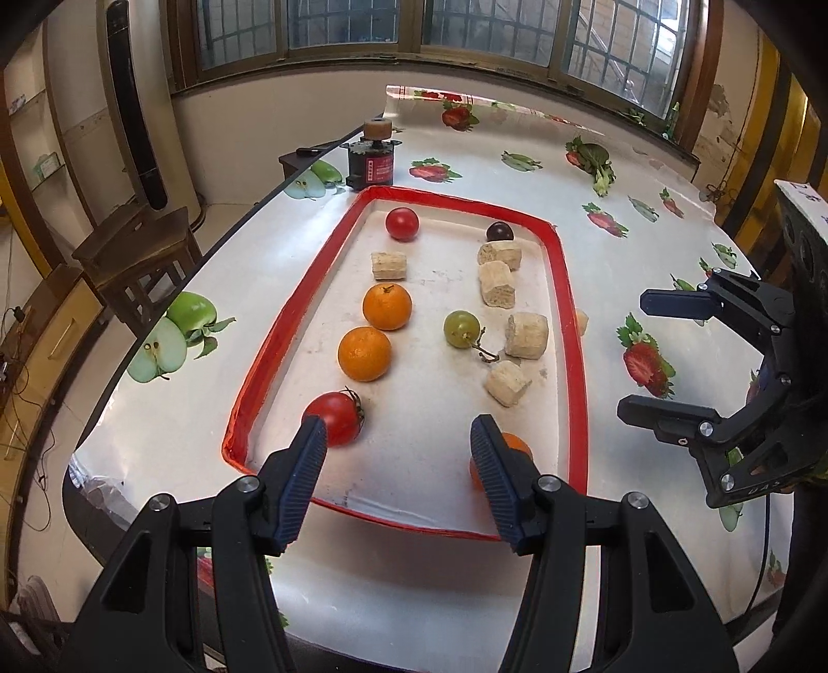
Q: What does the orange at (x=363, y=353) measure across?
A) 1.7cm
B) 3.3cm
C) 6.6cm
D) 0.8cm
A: B
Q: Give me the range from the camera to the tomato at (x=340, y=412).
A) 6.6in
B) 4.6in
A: A
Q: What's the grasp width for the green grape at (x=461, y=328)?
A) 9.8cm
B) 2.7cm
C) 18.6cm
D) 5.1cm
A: B
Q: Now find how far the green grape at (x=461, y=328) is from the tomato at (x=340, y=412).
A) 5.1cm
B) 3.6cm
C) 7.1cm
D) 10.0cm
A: D
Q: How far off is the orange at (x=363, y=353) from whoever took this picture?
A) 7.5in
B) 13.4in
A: A
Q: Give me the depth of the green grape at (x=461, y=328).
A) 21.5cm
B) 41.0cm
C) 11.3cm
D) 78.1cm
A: A
